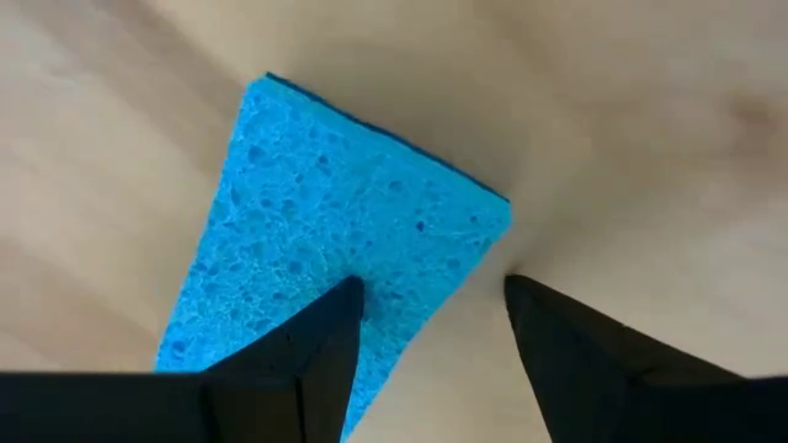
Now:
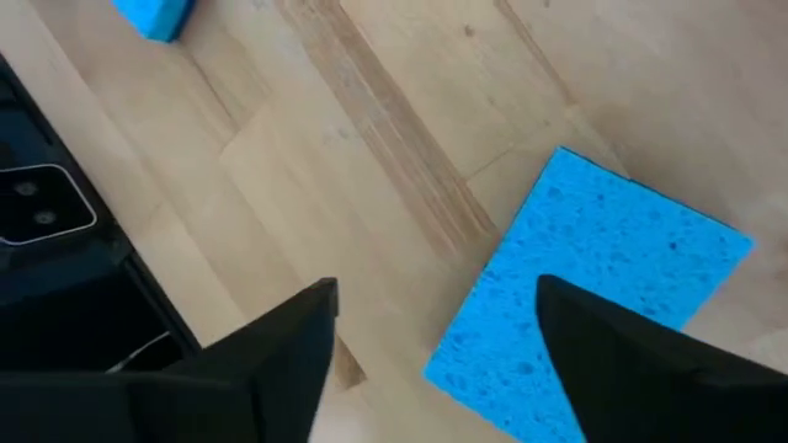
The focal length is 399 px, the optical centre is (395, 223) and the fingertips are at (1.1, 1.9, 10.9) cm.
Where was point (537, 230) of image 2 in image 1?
[248, 208]
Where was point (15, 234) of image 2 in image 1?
out of view
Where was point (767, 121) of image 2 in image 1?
out of view
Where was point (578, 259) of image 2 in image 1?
[312, 242]
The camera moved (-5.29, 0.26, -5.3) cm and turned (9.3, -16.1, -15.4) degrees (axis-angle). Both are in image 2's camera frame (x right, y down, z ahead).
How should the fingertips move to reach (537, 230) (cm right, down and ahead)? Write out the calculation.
In image 1: (248, 208)
Lens distortion: small
Without the rotation = (248, 208) rotated by (-9.3, 16.1, 15.4) degrees = (365, 250)
Parallax in x = 365 - 537 = -172 px
Pixels from centre = 365 - 395 = -30 px
Depth = (focal length * move right - pixels from centre * move ahead) / parallax = (399 * (-5.29) - (-30) * (-5.3)) / (-172) = (-2110.71 - 159) / (-172) = -2269.71 / (-172) = 13.2 cm
Right of the camera = (x - centre x) * depth / focal length = (537 - 395) * 13.2 / 399 = 4.7 cm
Down from the camera = (y - centre y) * depth / focal length = (230 - 223) * 13.2 / 399 = 0.2 cm
Offset = (right, down, depth) - fingertips = (4.7, 0.2, 13.2) - (1.1, 1.9, 10.9) = (3.6, -1.7, 2.3) cm
Would the fingertips close on that exact spot? no
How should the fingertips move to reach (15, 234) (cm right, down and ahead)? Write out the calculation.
In image 1: out of view, so can't triangulate
Estimated depth ~ 19.4 cm
Right of the camera ~ -18.8 cm
Down from the camera ~ 0.5 cm
Offset = (right, down, depth) - fingertips = (-18.8, 0.5, 19.4) - (1.1, 1.9, 10.9) = (-19.9, -1.4, 8.5) cm
Would the fingertips close on that exact spot? no
